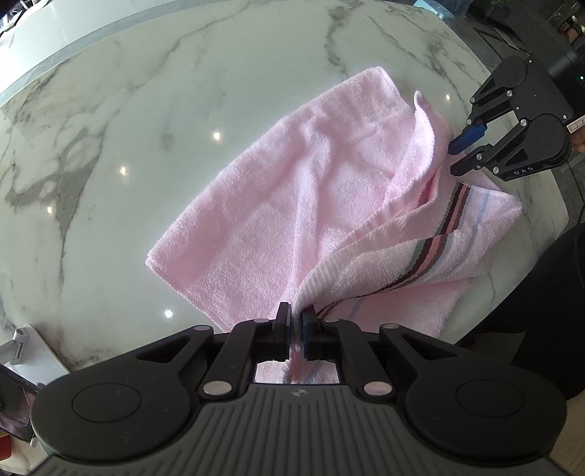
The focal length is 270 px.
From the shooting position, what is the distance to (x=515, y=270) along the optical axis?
283mm

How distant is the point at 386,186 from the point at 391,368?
20.9 centimetres

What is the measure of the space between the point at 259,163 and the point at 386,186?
0.407 feet

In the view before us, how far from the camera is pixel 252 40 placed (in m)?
0.284

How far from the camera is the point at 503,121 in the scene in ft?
1.135

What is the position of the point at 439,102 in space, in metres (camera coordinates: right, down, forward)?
(0.203, -0.199, 0.314)

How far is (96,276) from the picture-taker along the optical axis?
194 millimetres

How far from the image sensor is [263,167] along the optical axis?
23.5 centimetres

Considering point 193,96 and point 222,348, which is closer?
point 222,348

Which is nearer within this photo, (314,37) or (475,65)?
(314,37)

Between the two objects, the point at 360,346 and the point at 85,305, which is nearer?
the point at 360,346

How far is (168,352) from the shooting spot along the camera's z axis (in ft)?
0.252

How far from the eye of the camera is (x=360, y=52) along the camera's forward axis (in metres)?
0.311

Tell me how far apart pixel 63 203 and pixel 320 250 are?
0.265 metres

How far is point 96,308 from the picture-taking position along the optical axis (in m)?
0.188

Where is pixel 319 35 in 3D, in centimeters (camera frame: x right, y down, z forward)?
(3.2, -29.5, 30.7)

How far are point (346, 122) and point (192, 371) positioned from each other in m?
0.267

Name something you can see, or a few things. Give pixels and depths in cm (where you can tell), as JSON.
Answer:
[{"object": "pink towel", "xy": [273, 205], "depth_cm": 23.6}, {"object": "striped band", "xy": [438, 237]}, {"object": "white stand", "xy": [21, 340]}, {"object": "person", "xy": [548, 293]}, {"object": "phone", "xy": [14, 405]}, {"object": "marble table", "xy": [146, 110], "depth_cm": 23.8}]
